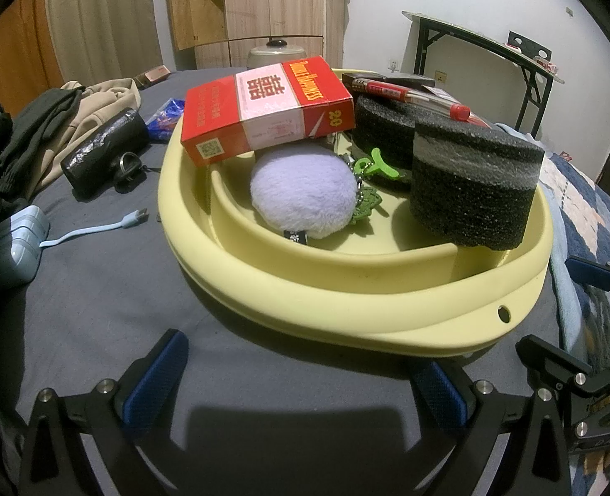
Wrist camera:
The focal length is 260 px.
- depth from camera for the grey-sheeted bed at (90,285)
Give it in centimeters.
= 11.3
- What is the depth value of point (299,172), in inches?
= 4.7
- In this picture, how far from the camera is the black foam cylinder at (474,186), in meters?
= 0.083
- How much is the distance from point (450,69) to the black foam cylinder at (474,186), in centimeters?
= 198.8
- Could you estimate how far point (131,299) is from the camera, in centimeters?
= 11.1
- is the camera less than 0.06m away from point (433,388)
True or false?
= False
